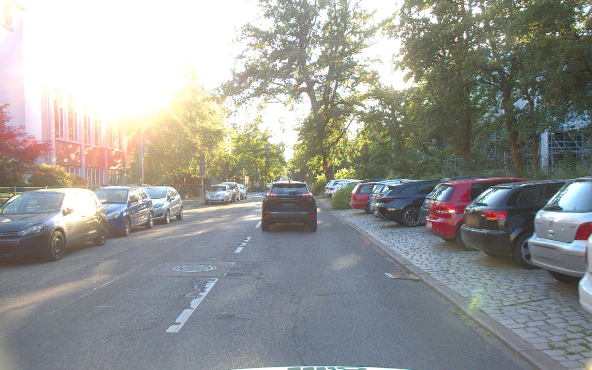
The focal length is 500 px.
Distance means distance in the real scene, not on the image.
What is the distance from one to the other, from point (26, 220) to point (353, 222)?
12437 millimetres

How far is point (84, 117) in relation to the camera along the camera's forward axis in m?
36.3

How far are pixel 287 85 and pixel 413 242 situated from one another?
30456mm

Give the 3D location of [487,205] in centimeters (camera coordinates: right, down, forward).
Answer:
(324, 39, 864)

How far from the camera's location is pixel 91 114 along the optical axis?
38.2 meters

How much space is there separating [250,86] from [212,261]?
35724 mm

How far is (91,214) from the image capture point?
1250 centimetres

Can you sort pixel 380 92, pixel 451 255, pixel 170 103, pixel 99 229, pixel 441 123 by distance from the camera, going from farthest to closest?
pixel 170 103 > pixel 380 92 > pixel 441 123 > pixel 99 229 > pixel 451 255

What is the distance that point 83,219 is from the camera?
11857 millimetres

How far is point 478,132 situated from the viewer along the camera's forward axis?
24066mm

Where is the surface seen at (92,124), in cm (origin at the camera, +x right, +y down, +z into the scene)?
(-1601, -423, 3823)

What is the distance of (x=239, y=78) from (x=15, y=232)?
3563cm

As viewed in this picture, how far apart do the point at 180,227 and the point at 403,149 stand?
69.3ft

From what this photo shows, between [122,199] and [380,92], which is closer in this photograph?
[122,199]

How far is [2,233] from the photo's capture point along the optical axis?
32.2 ft

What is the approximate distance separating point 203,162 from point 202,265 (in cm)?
3215

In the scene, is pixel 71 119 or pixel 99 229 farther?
pixel 71 119

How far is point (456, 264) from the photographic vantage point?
9.10 m

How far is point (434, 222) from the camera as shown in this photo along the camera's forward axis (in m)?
11.3

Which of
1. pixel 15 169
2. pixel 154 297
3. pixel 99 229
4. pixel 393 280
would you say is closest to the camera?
pixel 154 297

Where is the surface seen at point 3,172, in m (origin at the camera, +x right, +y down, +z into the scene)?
(-11.83, -0.35, 19.81)

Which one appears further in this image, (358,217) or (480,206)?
(358,217)

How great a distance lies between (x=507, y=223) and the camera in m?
8.41
